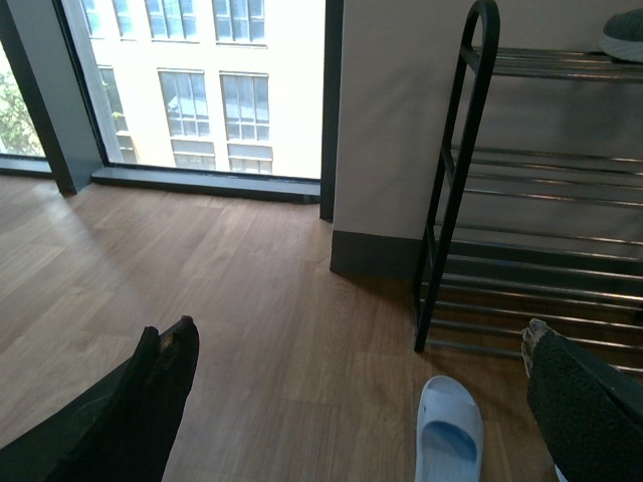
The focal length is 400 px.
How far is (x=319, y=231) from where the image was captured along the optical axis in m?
1.071

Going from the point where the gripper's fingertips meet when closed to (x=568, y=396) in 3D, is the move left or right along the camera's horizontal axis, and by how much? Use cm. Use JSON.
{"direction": "right", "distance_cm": 4.1}

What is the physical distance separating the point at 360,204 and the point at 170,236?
57.3cm

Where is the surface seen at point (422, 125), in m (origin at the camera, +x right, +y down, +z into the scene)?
(0.163, -0.196, 0.645)

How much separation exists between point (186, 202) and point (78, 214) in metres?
0.312

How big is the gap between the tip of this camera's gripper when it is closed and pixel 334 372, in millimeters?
621

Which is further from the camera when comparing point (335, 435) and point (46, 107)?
point (46, 107)

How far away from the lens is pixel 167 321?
31.36 inches

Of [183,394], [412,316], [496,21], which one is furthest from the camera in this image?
[412,316]

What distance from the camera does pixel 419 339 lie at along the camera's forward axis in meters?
0.704

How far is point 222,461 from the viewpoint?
0.572 metres

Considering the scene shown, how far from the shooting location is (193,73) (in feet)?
3.794

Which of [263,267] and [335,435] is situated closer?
[335,435]

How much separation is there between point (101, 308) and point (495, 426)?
77.3 centimetres

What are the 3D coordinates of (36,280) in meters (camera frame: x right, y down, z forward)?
(-0.657, 0.078, 0.918)

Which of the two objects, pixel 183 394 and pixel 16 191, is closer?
pixel 183 394

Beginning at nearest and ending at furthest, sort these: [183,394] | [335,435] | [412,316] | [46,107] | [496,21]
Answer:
1. [183,394]
2. [496,21]
3. [335,435]
4. [412,316]
5. [46,107]

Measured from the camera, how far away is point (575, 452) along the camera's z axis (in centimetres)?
8.0

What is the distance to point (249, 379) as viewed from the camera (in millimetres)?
682

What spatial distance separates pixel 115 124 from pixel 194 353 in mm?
1416

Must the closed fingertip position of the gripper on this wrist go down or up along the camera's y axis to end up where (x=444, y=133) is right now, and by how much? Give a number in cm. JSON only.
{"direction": "up", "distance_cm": 19.9}

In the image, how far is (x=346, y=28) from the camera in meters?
0.589

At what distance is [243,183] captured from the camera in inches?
49.80

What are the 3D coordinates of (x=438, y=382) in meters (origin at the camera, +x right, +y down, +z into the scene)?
(0.190, 0.219, 0.649)

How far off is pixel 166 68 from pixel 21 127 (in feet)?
1.901

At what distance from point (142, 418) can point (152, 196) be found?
1.315 m

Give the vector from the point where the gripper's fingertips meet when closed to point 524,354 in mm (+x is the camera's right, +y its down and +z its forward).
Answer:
(41, 5, -4)
